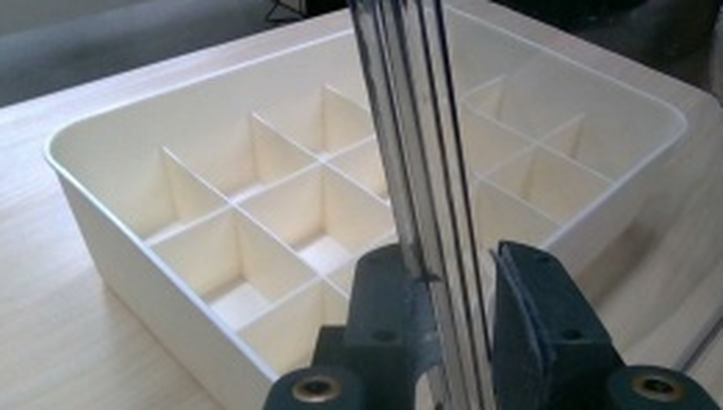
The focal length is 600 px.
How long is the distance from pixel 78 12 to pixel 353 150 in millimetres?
1408

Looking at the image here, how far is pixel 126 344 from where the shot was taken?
0.281 metres

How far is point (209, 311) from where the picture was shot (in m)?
0.205

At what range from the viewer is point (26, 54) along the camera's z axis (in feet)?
5.910

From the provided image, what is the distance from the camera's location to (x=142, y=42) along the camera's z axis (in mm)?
1929

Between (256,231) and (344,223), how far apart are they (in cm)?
6.1

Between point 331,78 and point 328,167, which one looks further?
point 331,78

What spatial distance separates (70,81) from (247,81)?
157.4 centimetres

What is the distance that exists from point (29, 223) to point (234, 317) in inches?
5.37

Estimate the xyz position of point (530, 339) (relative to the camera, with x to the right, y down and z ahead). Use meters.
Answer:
(0.023, 0.018, 0.078)

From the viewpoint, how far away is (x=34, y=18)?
4.677 ft

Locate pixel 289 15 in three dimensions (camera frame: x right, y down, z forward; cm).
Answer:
(-24.1, -64.0, 210.9)

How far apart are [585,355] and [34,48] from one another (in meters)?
2.059

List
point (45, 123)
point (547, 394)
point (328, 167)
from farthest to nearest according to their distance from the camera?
point (45, 123) → point (328, 167) → point (547, 394)

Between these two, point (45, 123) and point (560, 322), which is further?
point (45, 123)

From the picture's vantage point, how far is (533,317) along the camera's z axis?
0.263 feet

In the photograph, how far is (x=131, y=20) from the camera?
6.644 ft

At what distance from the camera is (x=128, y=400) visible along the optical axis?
10.21 inches

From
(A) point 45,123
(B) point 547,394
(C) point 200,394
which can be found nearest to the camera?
(B) point 547,394

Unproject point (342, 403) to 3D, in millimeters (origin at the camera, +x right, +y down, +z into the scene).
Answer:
(-2, 22, 67)

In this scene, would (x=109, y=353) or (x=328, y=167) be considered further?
(x=328, y=167)

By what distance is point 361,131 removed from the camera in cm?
38.1

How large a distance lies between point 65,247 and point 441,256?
297mm
